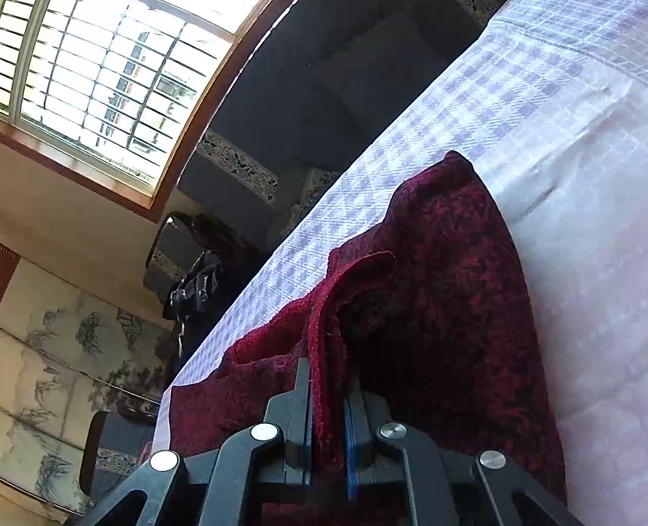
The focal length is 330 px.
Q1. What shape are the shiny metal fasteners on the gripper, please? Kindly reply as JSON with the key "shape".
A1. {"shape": "round"}

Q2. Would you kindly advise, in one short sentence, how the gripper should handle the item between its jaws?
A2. Hold the fabric firmly and lift it slowly so it doesn't slip or snag.

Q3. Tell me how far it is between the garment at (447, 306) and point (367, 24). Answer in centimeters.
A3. Roughly 82.4 cm.

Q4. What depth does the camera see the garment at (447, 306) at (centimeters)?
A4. Roughly 11.1 cm.

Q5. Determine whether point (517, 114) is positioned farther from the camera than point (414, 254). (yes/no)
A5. Yes.

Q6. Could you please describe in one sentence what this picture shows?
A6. A gripper is holding a dark red patterned piece of fabric over a surface with a pale checked covering, with a barred window and dark seating in the background.

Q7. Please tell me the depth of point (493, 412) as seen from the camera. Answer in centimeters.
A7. Roughly 9.0 cm.

